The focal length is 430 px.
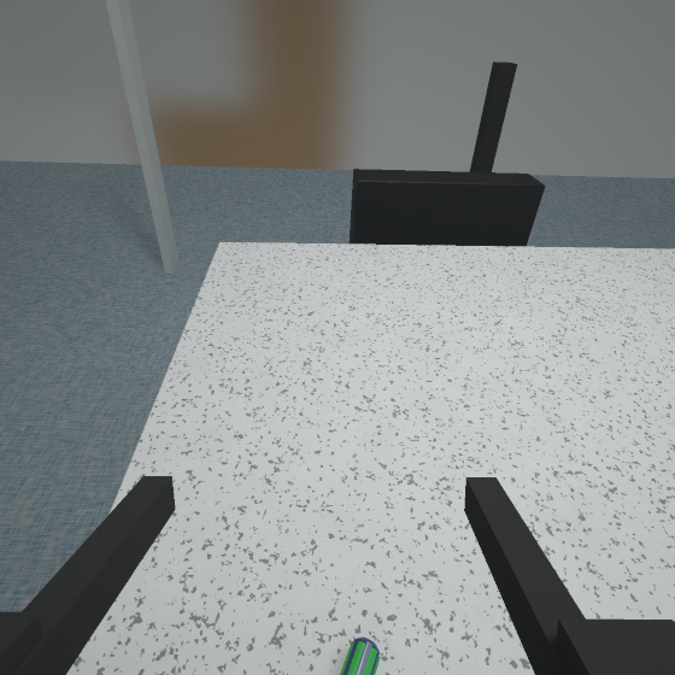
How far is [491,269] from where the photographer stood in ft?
2.89

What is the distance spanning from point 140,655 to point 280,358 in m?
0.37

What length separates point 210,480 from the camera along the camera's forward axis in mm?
456

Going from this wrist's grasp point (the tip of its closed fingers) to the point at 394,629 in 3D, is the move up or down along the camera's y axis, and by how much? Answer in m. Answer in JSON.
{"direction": "down", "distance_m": 0.190}

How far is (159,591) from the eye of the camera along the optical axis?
0.37 m

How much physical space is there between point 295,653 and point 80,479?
4.424 feet

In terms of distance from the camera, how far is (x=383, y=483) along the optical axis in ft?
1.51

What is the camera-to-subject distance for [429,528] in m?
0.42

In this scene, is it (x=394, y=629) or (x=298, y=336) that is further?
(x=298, y=336)

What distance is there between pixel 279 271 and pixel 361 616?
612 millimetres

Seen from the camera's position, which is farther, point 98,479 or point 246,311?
point 98,479

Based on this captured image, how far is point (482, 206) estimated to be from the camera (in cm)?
164.4

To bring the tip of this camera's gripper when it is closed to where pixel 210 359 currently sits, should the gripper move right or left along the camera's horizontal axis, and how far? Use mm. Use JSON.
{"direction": "left", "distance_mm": 175}

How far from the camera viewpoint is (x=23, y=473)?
1.41 m

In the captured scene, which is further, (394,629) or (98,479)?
(98,479)

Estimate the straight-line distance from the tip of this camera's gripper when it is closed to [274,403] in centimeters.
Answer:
42.9

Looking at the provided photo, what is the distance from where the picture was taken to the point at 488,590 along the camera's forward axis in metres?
0.38

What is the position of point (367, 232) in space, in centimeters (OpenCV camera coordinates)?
(11.4, -40.9, 168.0)

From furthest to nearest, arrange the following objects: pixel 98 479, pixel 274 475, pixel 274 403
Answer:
pixel 98 479 → pixel 274 403 → pixel 274 475

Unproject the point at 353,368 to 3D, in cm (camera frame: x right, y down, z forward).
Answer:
(2.3, 4.3, 61.3)

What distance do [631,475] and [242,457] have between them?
17.01 inches

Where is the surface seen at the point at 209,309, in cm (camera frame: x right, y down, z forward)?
(-21.4, -4.7, 72.1)

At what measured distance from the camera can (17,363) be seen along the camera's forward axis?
1840 mm

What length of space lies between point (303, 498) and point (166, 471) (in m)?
0.15

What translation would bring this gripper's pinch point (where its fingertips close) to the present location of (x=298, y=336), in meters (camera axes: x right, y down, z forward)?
(-0.055, -0.048, 0.538)

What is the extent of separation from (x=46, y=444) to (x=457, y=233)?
5.534 feet

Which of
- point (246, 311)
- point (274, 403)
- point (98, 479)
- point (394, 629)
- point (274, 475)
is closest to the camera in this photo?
point (394, 629)
